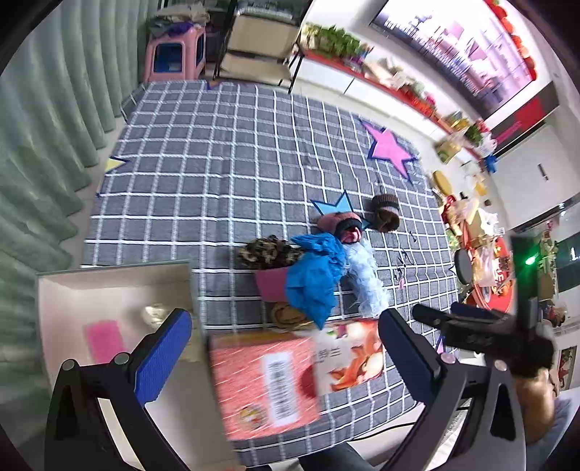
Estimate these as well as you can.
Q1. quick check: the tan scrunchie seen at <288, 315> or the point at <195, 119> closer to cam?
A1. Going with the tan scrunchie seen at <288, 315>.

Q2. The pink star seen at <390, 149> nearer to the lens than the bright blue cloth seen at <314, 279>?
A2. no

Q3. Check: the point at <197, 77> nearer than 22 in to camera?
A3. no

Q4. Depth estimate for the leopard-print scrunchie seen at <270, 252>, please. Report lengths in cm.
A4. 27.7 cm, roughly.

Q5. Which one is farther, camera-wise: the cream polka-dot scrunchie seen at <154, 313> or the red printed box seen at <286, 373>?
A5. The more distant is the cream polka-dot scrunchie.

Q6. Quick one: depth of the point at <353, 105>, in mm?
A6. Approximately 1521 mm.

